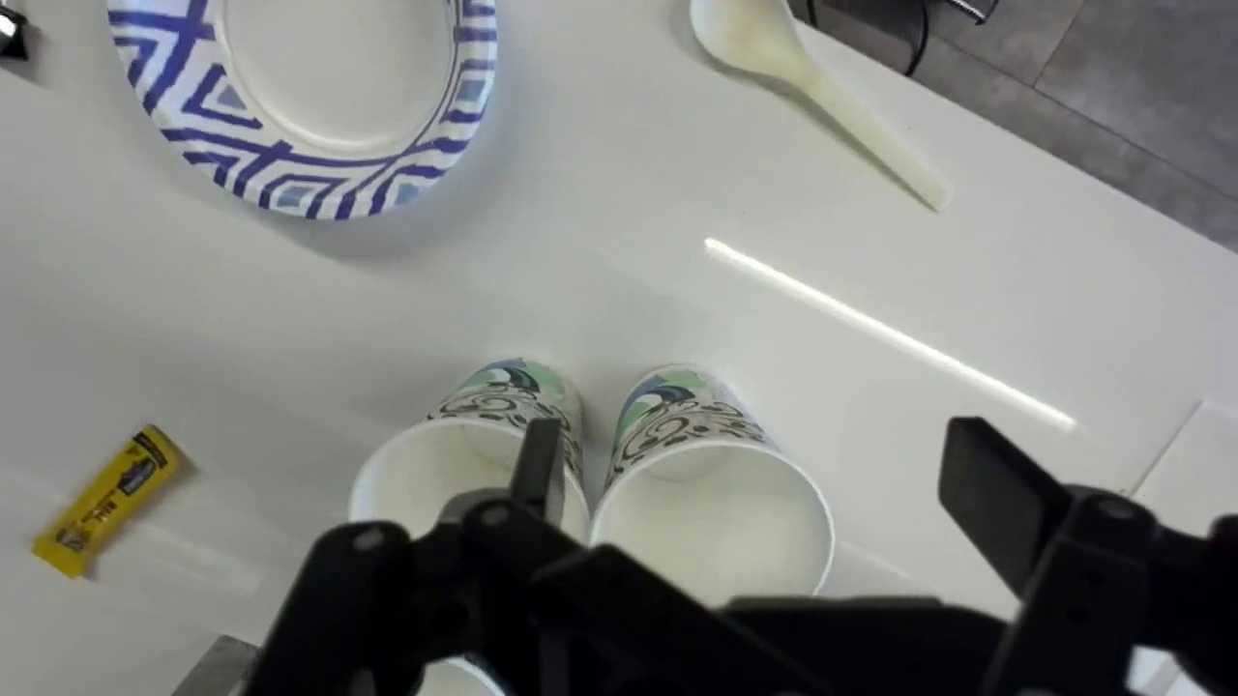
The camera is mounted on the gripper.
the yellow packet grasp width: 3 cm
viewer distance to the yellow packet: 37 cm
true distance the patterned paper plate seen at [334, 77] to the spoon seen at [827, 92]: 21 cm
the spoon depth from viewpoint: 30 cm
the patterned paper plate depth estimate: 31 cm
